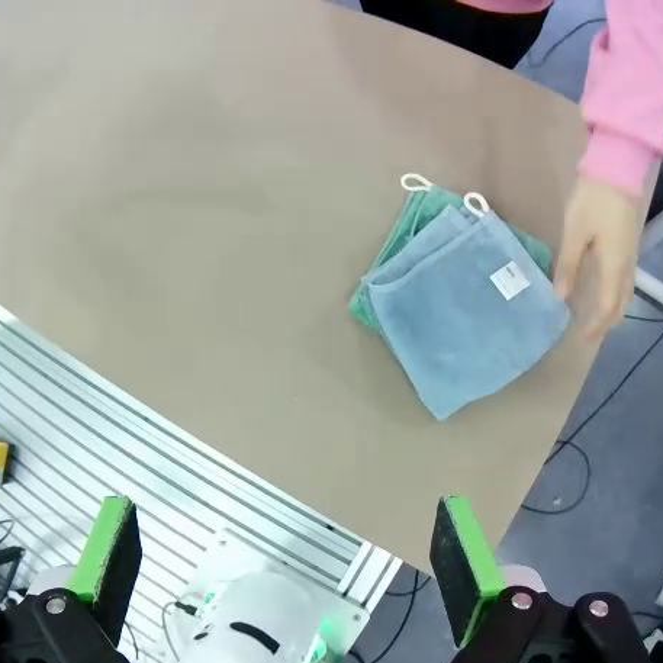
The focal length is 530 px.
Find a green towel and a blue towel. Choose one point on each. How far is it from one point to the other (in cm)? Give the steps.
Green towel: at (425, 203), depth ≈ 54.9 cm
Blue towel: at (467, 311), depth ≈ 52.1 cm
Difference in the image plane ≈ 12.6 cm
Depth difference = 54.9 − 52.1 = 2.8 cm
Distance = √(difference in the image plane² + depth difference²) = √(12.6² + 2.8²) = 12.9 cm
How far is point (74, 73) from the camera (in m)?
0.685
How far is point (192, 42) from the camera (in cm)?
65.4
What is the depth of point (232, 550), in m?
0.694
